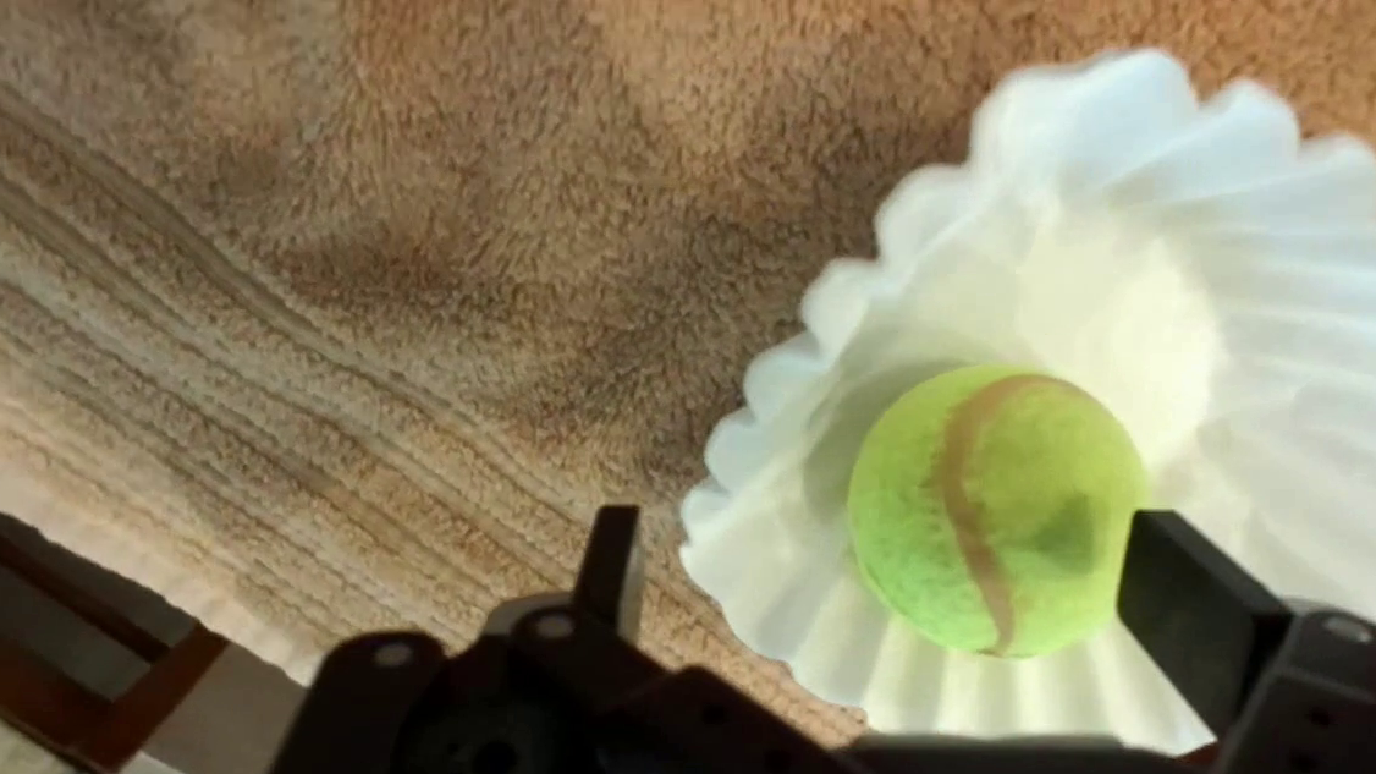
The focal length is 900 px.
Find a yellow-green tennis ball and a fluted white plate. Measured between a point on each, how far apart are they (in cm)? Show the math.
Yellow-green tennis ball: at (996, 514), depth: about 17.3 cm
Fluted white plate: at (1326, 342), depth: about 17.8 cm
Difference across the image: about 7.5 cm
Depth difference = 17.8 - 17.3 = 0.5 cm
Total distance = sqrt(difference across the image^2 + depth difference^2) = sqrt(7.5^2 + 0.5^2) = 7.5 cm
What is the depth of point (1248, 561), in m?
0.206
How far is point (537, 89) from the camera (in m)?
0.197
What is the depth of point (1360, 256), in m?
0.152
